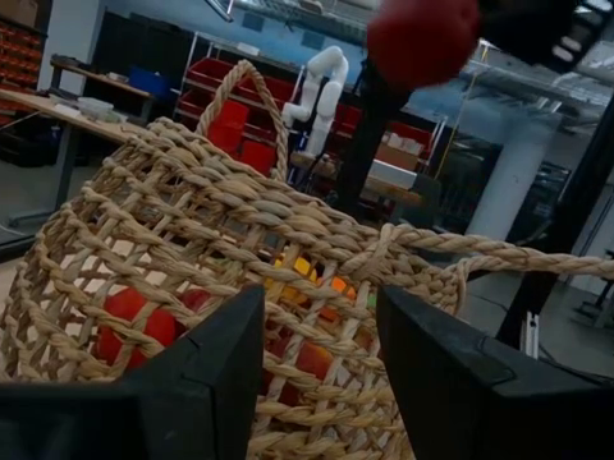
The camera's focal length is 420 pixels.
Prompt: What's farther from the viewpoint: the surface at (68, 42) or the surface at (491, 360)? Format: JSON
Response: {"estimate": "surface at (68, 42)"}

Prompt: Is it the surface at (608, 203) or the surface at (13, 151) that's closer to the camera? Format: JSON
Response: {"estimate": "surface at (13, 151)"}

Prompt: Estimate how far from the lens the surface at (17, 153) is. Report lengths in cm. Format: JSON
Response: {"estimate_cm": 345}

